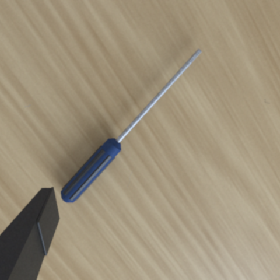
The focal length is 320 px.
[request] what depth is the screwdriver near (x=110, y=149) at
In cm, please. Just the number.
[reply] 21.3
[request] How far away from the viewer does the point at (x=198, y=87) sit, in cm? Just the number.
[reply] 22.1
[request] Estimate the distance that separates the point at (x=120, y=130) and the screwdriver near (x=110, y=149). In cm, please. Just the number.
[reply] 1.8
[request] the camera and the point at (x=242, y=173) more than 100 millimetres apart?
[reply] Yep.
